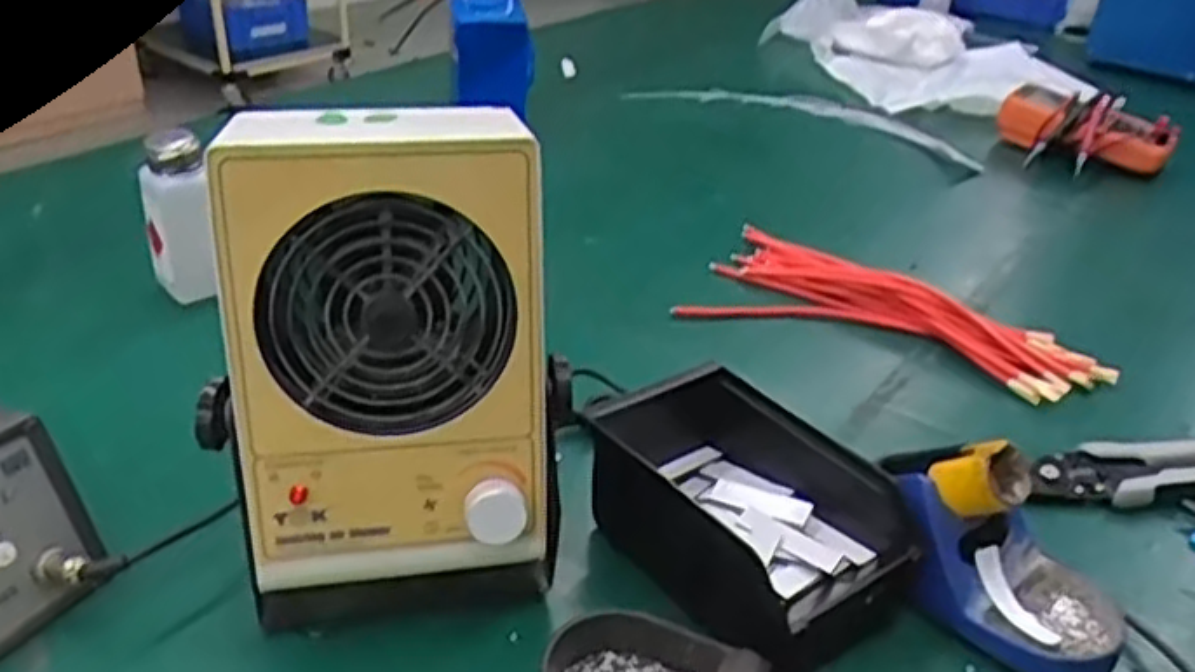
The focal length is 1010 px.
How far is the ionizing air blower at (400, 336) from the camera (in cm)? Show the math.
Endpoints: (377, 107), (377, 614)
Actual span ≈ 25.1 cm
Apparent span = 614 − 107 = 507 px
Distance = focal length × actual span / apparent span = 1010 × 25.1 / 507 = 50.0 cm
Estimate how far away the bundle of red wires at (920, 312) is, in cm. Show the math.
Endpoints: (708, 268), (1118, 370)
Actual span ≈ 33.9 cm
Apparent span = √((1118 − 708)² + (370 − 268)²) = 422 px
Distance = focal length × actual span / apparent span = 1010 × 33.9 / 422 = 81.1 cm
